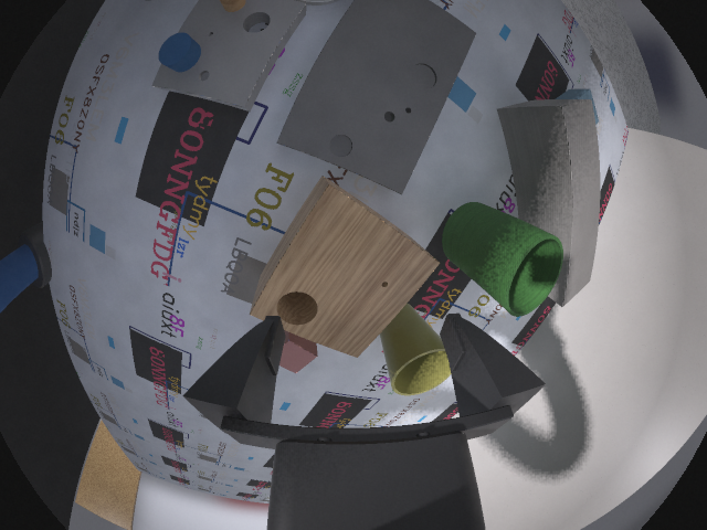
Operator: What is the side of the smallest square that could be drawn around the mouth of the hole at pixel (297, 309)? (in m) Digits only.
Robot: 0.030
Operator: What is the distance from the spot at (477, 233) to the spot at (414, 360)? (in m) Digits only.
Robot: 0.150
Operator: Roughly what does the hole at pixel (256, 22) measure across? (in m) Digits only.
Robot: 0.022
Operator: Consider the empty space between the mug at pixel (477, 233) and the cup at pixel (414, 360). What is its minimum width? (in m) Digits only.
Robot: 0.058
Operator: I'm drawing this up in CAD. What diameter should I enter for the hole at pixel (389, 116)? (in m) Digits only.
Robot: 0.009
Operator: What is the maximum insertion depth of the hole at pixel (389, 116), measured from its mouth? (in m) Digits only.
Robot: 0.008
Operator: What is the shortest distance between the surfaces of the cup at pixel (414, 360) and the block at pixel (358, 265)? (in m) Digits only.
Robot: 0.025
